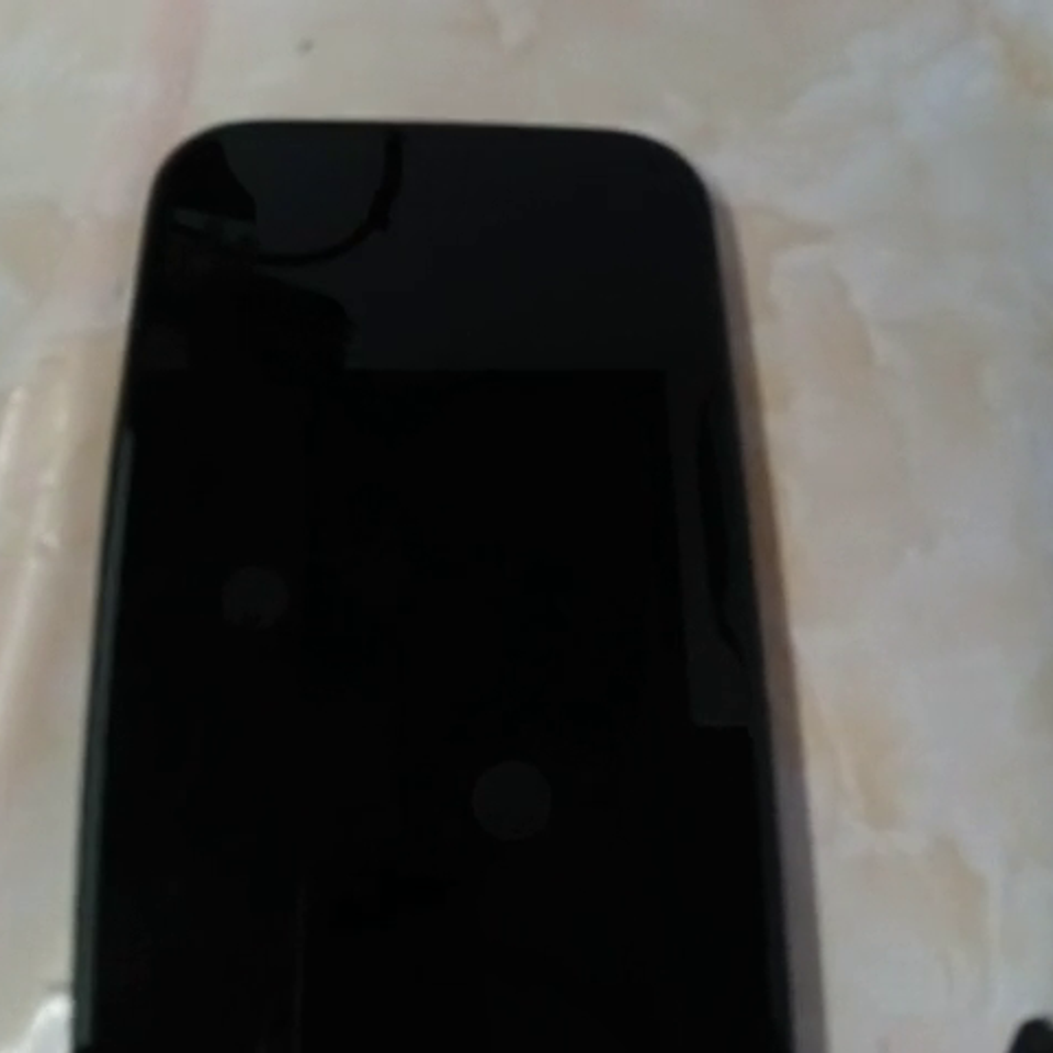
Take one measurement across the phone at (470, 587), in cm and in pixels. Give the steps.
Actual span ≈ 7.2 cm
Opposite edges: (102, 587), (753, 587)
Span in the image = 753 - 102 = 651 px
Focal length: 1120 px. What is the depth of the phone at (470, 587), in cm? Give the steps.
Distance from the camera = focal length × actual span / span in the image = 1120 × 7.2 / 651 = 12.4 cm
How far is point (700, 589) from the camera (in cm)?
12.3
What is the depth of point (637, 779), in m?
0.12
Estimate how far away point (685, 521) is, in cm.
12.6
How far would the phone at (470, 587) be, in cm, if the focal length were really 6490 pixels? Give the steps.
Distance from the camera = focal length × actual span / span in the image = 6490 × 7.2 / 651 = 71.8 cm
